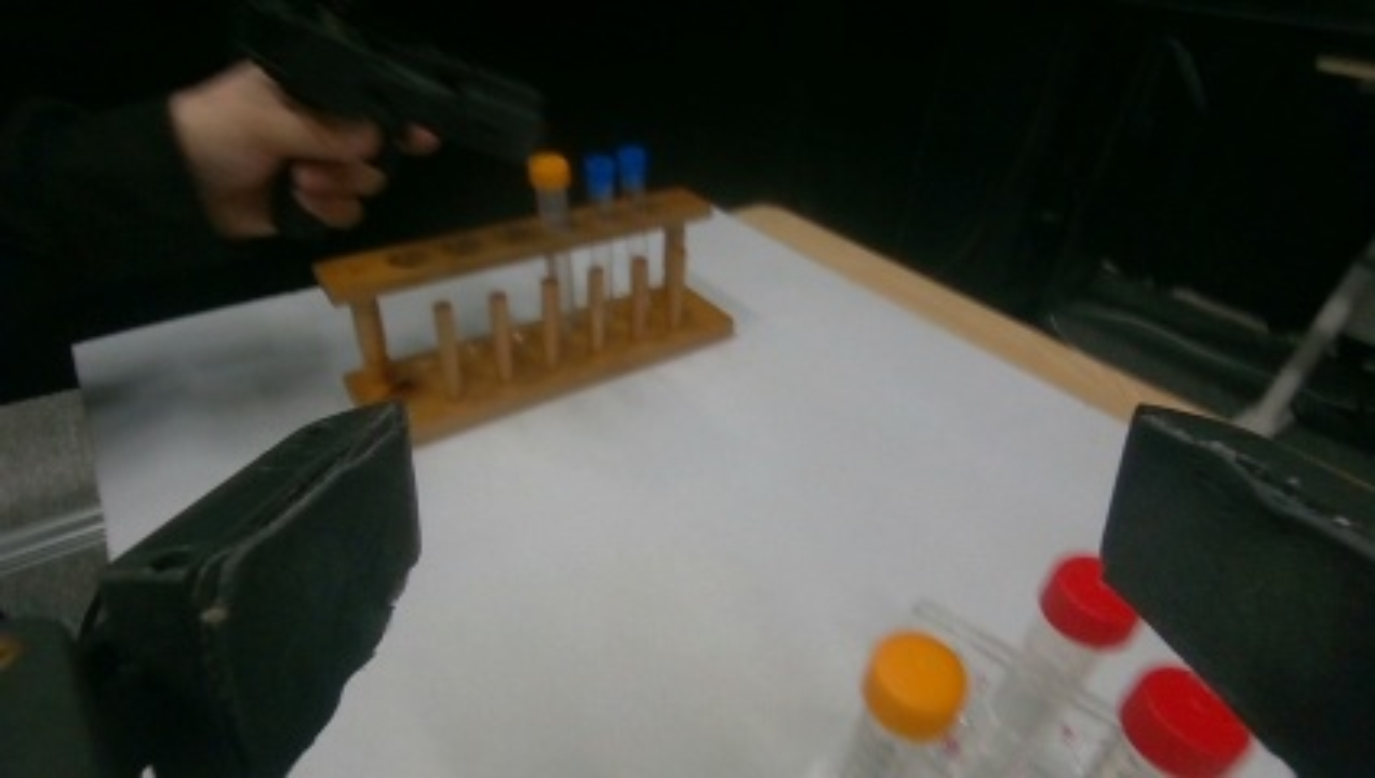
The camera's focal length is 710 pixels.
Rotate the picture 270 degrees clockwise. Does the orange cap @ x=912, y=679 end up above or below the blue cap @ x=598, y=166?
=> above
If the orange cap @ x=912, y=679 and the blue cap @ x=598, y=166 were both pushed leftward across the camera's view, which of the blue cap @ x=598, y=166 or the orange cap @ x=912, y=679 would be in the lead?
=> the blue cap
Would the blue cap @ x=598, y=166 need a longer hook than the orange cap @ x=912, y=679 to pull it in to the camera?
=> yes
